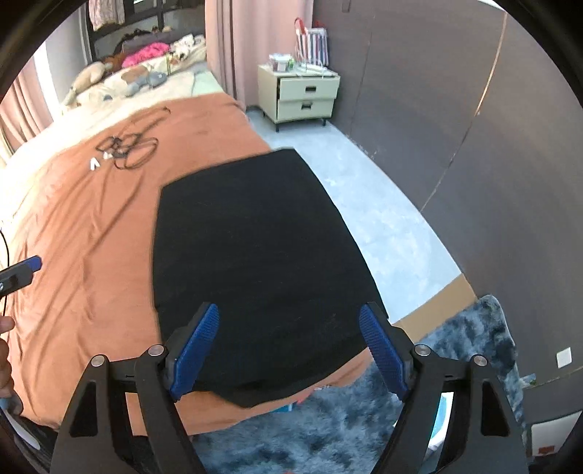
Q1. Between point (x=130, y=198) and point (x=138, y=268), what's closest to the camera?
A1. Point (x=138, y=268).

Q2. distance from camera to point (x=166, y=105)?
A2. 65 centimeters.

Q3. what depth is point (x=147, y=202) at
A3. 39 centimeters.

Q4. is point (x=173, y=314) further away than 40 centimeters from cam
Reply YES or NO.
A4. NO.

